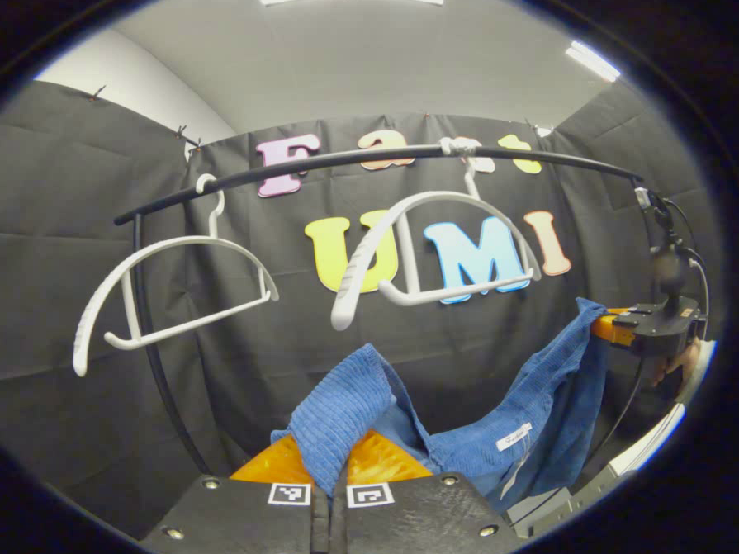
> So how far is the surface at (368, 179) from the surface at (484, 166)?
19.2 inches.
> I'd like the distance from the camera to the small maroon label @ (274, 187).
Not found.
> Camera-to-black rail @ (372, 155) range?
10.4 inches.
